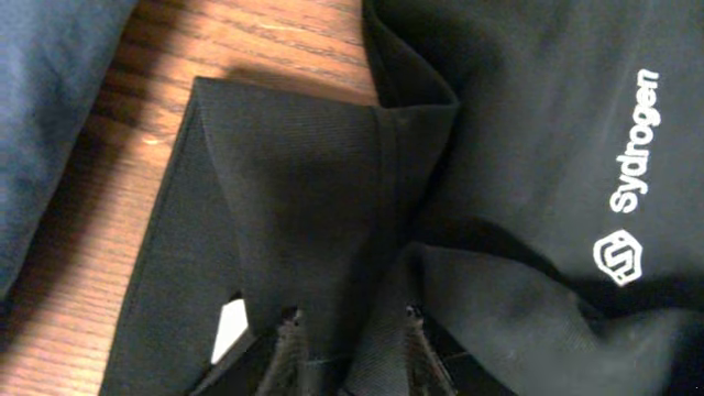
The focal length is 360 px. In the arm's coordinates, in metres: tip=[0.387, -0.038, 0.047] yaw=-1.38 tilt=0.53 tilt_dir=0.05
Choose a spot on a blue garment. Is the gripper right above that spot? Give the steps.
Blue garment: pixel (44, 110)
Where the gripper would land: (342, 290)
Gap right in the picture ≈ -0.090 m
Gap up in the picture ≈ 0.060 m
Picture right, in the arm's axes = (cos(yaw), sin(yaw)) = (cos(-1.38), sin(-1.38)) = (0.190, -0.982)
Picture up, in the arm's axes = (-sin(yaw), cos(yaw)) = (0.982, 0.190)
Move = gap right × picture right + gap up × picture up = -0.090 × (0.190, -0.982) + 0.060 × (0.982, 0.190) = (0.042, 0.100) m
Goal = tip + move = (0.387, -0.038) + (0.042, 0.100) = (0.429, 0.062) m
Distance to move = √(0.042² + 0.100²) = 0.108 m
Lined up (within 0.02 m)? 0.108 ≥ 0.02, so no
